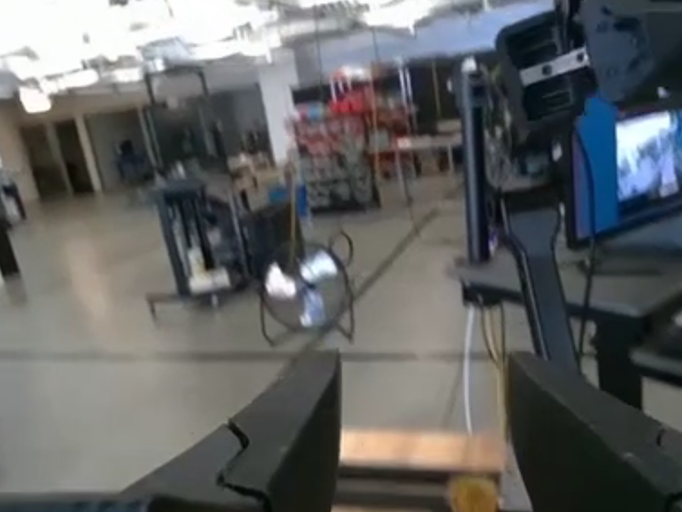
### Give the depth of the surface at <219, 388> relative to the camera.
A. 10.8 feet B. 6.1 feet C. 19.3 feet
A

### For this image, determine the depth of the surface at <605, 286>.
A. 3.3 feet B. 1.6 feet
A

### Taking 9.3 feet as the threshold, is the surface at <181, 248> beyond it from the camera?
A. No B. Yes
B

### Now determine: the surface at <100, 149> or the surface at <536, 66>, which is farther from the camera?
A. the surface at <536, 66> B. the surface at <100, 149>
B

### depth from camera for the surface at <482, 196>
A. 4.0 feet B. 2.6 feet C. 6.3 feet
A

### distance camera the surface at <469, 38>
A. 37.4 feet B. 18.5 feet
B

